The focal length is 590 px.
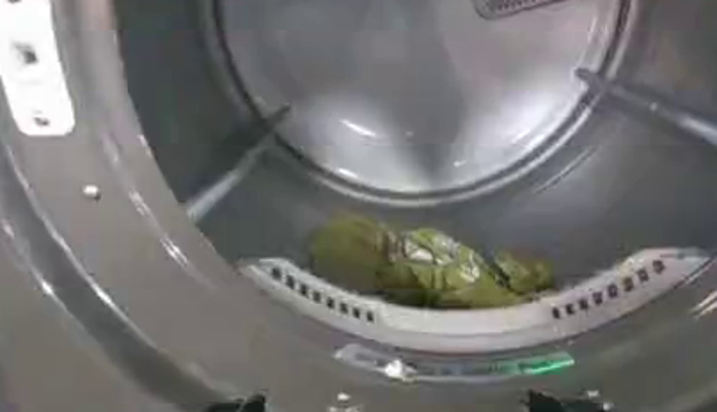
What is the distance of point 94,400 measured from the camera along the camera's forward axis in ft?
0.08

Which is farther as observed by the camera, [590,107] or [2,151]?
[590,107]

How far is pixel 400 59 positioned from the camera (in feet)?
0.20

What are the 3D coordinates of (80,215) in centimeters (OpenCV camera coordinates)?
(-1.1, 0.0, 2.2)

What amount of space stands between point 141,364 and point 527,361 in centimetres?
1.6

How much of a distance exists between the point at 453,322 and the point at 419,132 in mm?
39

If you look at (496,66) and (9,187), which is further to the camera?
(496,66)

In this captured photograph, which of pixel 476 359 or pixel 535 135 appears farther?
pixel 535 135

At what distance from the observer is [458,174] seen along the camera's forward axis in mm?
61

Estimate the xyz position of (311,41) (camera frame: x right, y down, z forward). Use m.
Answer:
(-0.005, -0.017, 0.061)

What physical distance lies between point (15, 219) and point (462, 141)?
0.05m

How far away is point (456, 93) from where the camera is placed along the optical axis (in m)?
0.06

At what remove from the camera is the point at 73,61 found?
0.068 feet

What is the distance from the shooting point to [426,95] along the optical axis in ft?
0.20

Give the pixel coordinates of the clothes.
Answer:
(426,267)

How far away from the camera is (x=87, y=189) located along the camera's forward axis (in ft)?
0.07

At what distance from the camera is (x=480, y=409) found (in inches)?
0.97
